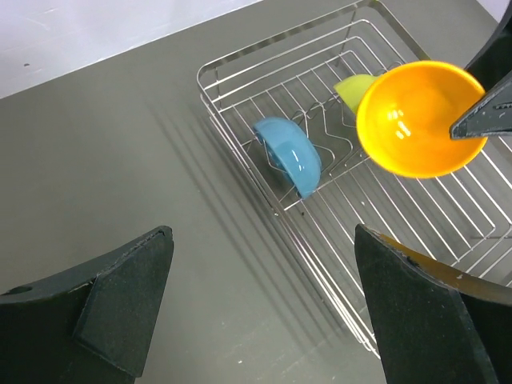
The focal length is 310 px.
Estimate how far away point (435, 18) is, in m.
0.623
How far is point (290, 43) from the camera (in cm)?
53.8
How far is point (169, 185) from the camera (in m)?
0.433
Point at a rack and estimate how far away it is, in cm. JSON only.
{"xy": [452, 218], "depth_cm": 48.4}
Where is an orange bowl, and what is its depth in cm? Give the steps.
Pixel: (408, 111)
Edge pixels: (418, 62), (422, 177)
Size in pixels = √((422 − 418)² + (177 − 62)²) = 115 px
True size ≈ 9.9 cm
Depth = focal length × true size / size in pixels = 310 × 9.9 / 115 = 26.7 cm
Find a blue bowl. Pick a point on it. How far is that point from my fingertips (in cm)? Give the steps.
Where the fingertips would meet: at (262, 232), depth ≈ 14.9 cm
Blue bowl: at (292, 152), depth ≈ 35.8 cm
Ahead = object depth − fingertip depth = 35.8 − 14.9 = 20.9 cm
Right of the fingertips ≈ 3.6 cm
Down from the fingertips ≈ -6.5 cm
Distance = √(ahead² + right² + down²) = √(20.9² + 3.6² + (-6.5)²) = 22.2 cm
